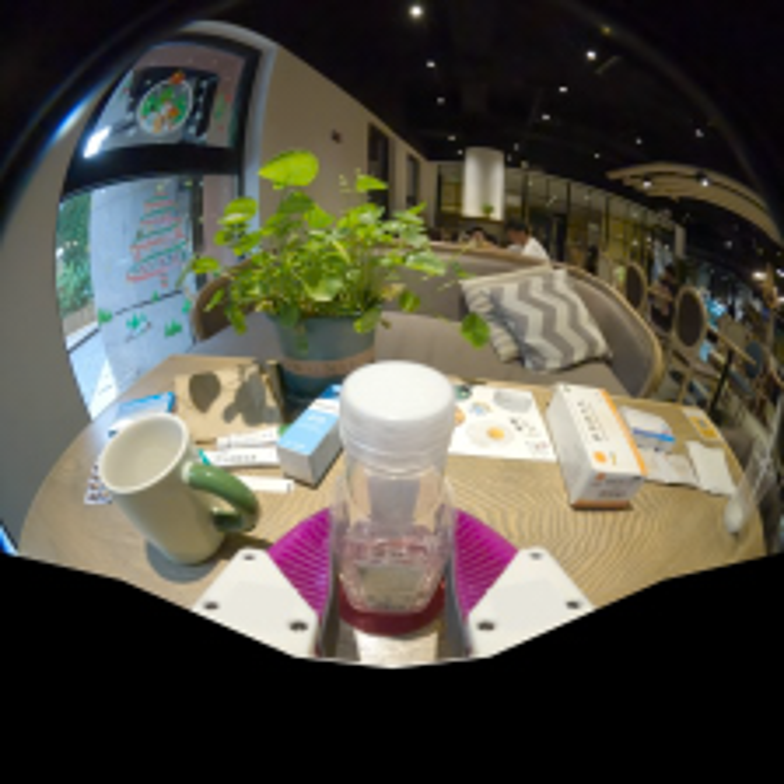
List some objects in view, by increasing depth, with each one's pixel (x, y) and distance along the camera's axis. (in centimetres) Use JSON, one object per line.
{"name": "white mug", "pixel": [183, 505], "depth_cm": 15.7}
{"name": "white orange box", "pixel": [600, 463], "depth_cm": 22.2}
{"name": "blue white box", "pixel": [306, 449], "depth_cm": 25.2}
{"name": "green potted plant", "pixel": [323, 278], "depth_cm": 27.3}
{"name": "blue white box", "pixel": [166, 400], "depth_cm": 32.3}
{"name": "brown paper bag", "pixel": [236, 400], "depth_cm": 34.1}
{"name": "white printed paper", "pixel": [488, 421], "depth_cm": 35.9}
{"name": "gray zigzag pillow", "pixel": [551, 327], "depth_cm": 96.5}
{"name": "wooden chair", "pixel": [208, 323], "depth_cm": 104.1}
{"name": "gray sofa", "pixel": [432, 337], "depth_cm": 113.0}
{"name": "wooden chair", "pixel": [635, 285], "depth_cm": 194.8}
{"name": "white cylindrical lamp", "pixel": [484, 169], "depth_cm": 375.5}

